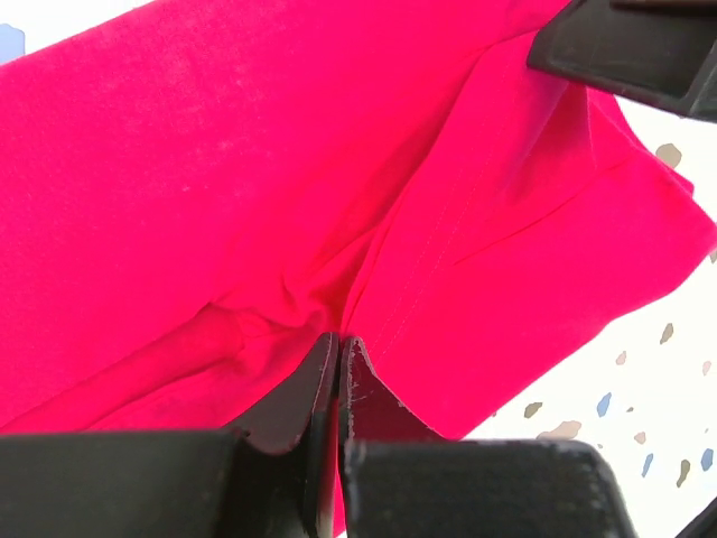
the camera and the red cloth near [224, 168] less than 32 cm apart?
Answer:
yes
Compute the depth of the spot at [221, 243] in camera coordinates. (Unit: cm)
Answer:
17.6 cm
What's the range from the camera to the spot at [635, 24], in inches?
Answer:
4.9 in
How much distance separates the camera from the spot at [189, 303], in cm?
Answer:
17.6 cm
